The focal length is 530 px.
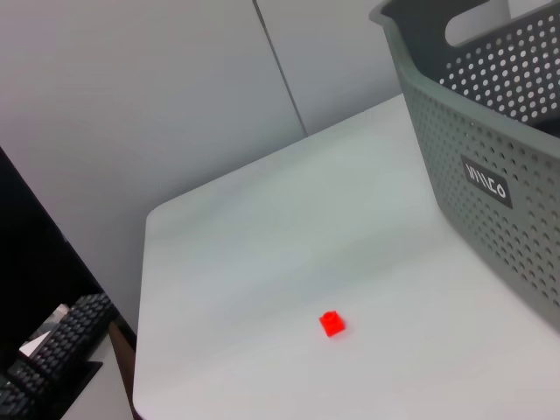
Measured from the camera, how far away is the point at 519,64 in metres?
0.512

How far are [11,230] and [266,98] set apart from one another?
17.57 inches

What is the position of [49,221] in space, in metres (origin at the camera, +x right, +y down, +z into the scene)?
(-0.393, 0.016, 0.889)

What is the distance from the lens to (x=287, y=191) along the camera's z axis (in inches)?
27.17

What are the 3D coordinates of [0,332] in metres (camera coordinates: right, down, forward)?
(-0.438, 0.186, 0.822)

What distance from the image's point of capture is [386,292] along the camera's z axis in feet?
1.503

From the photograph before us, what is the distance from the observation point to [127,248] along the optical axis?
851mm

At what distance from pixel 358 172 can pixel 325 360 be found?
0.298 m

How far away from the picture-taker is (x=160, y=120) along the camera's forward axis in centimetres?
77.7

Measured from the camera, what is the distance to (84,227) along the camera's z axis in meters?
0.821

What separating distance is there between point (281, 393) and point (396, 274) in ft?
0.481

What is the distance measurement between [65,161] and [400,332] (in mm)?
567

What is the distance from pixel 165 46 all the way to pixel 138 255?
1.086 ft

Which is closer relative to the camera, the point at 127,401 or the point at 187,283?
the point at 187,283

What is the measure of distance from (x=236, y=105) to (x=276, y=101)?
63 millimetres

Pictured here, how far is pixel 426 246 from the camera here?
489 millimetres

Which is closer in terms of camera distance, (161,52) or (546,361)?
(546,361)

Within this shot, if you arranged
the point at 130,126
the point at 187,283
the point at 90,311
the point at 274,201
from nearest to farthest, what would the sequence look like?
the point at 187,283 < the point at 274,201 < the point at 130,126 < the point at 90,311

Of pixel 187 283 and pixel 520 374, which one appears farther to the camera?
pixel 187 283

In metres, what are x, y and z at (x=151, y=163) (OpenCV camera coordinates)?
(-0.202, -0.074, 0.802)

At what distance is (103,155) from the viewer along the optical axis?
77.9 cm

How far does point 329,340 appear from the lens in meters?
0.435

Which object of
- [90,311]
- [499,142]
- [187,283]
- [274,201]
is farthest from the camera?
[90,311]
